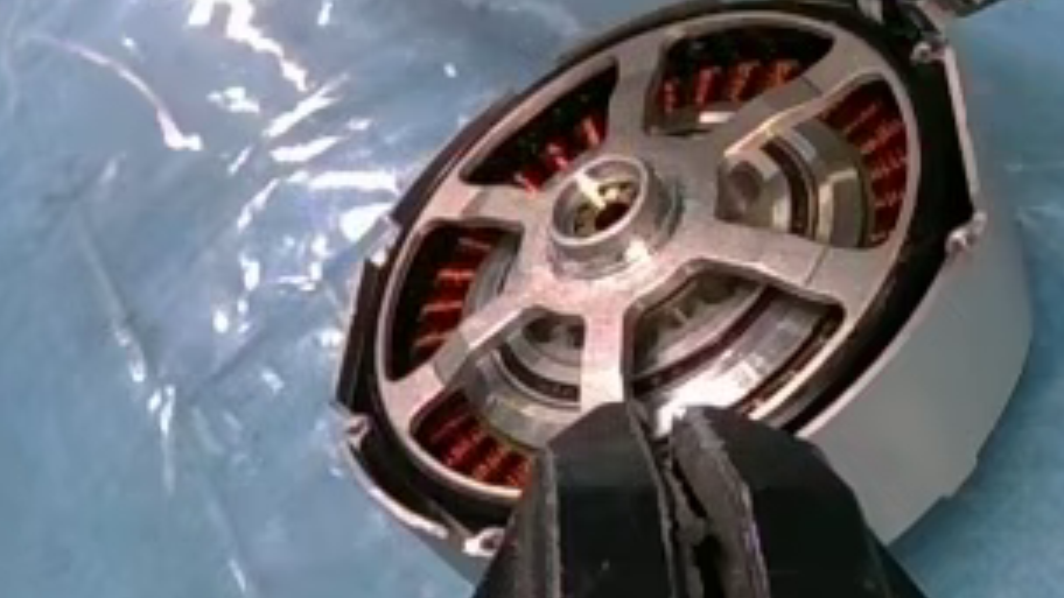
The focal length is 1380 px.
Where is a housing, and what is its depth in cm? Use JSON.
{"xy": [939, 375], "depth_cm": 14.9}
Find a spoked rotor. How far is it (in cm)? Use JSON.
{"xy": [631, 246], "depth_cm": 16.6}
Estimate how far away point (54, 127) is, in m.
0.357
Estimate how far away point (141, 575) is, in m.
0.228
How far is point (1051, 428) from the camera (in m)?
0.159
